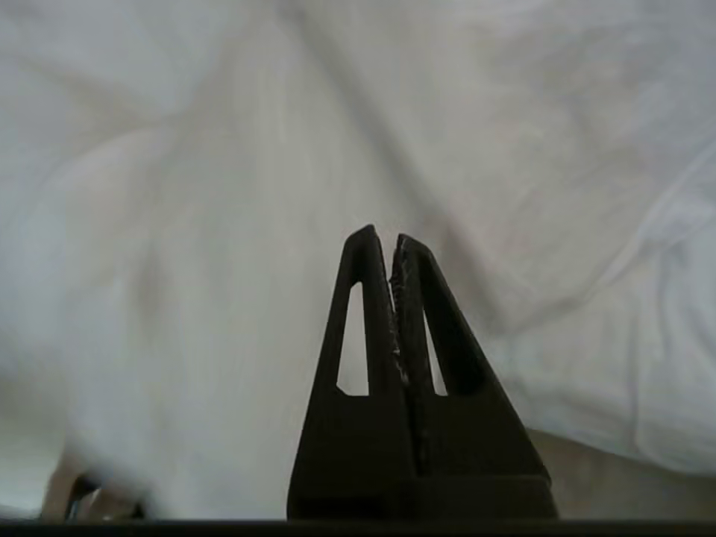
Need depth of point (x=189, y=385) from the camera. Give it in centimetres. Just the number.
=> 30.2
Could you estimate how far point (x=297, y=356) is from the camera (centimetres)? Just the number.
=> 29.2
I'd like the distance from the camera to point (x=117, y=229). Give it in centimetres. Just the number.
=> 31.0
